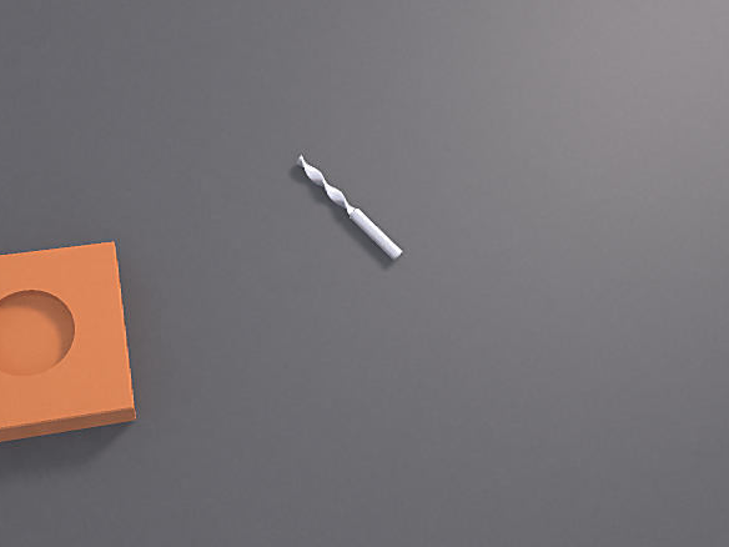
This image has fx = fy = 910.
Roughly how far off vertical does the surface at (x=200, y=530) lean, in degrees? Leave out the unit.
90
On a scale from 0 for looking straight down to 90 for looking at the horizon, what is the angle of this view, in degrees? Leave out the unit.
26
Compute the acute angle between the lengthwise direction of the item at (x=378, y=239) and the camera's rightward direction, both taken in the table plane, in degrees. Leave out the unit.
45
